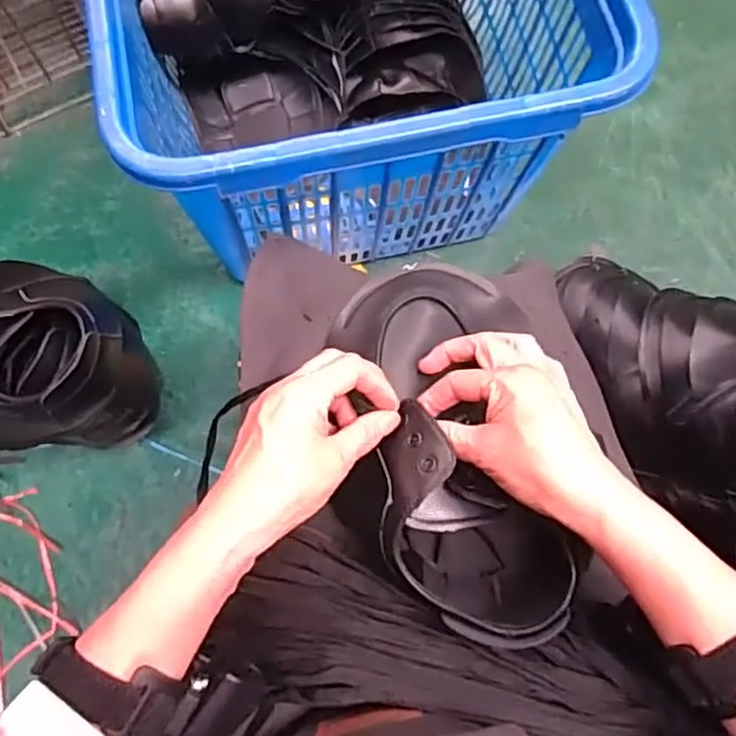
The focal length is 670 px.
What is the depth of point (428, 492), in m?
0.394
